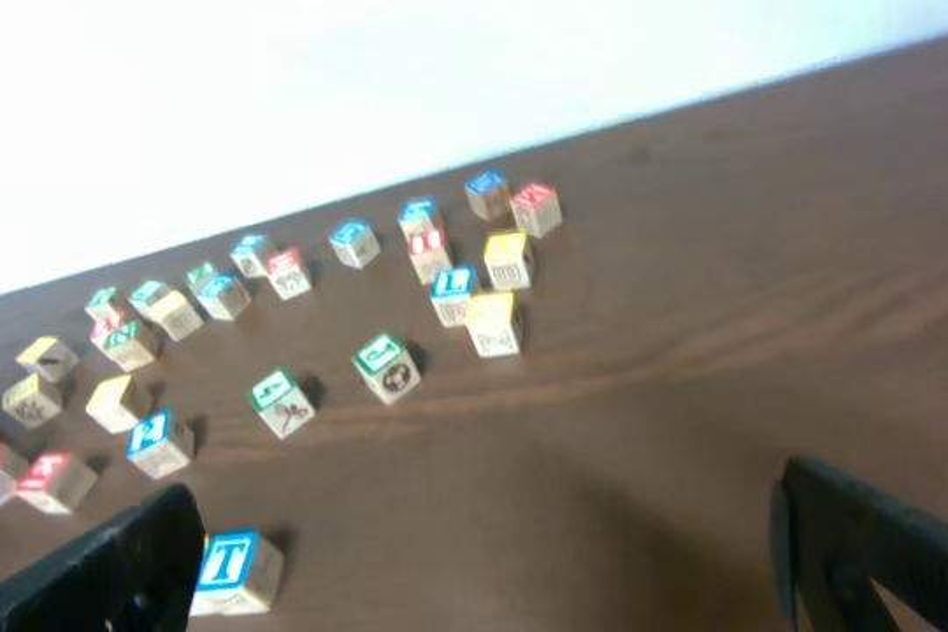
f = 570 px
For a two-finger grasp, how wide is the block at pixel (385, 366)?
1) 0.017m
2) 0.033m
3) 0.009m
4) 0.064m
2
